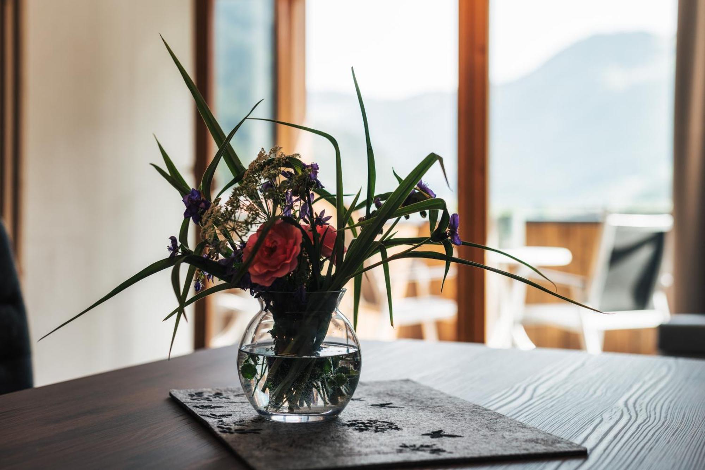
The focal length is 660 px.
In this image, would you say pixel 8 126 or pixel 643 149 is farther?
pixel 643 149

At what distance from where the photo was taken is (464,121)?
2855 millimetres

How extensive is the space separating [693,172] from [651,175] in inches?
53.3

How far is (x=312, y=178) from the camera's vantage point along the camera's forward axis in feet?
2.66

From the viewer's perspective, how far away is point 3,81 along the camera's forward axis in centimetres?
253

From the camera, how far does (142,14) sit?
3273mm

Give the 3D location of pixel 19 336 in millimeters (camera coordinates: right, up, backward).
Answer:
(-658, -200, -1310)

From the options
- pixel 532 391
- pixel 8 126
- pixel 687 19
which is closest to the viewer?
pixel 532 391

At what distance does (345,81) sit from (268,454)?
364 cm

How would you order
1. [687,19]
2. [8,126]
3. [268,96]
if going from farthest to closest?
[268,96]
[687,19]
[8,126]

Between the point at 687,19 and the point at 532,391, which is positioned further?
the point at 687,19

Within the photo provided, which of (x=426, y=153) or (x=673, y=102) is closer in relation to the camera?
(x=673, y=102)

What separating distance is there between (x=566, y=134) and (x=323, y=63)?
1.76 m

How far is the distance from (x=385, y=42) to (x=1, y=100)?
2.25 m

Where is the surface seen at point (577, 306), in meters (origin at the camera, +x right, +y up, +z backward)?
(1.26, -0.40, -3.71)

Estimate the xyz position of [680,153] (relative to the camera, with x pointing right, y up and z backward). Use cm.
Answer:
(151, 38, -307)

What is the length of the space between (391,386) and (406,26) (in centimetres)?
325

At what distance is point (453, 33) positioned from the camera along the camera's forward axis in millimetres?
2934

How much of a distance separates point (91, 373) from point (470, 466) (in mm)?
2758

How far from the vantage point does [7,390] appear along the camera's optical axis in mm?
1269

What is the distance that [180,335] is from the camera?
353 cm

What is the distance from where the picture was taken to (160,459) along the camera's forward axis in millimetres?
689

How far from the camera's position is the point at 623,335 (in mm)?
4117
